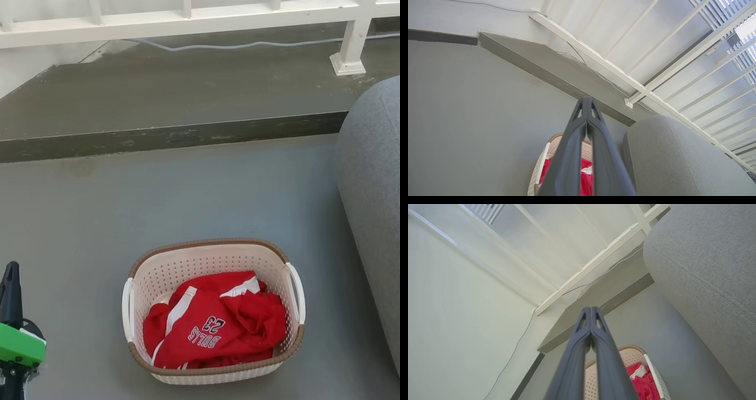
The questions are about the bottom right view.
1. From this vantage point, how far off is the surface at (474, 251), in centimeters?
I'd say 80.1 cm.
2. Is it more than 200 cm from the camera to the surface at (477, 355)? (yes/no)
No
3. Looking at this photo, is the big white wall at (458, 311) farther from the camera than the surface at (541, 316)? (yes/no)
No
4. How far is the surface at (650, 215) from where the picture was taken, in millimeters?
I'd say 631 mm.
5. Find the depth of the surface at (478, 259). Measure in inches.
The depth is 31.4 in.
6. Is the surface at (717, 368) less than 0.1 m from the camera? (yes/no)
No
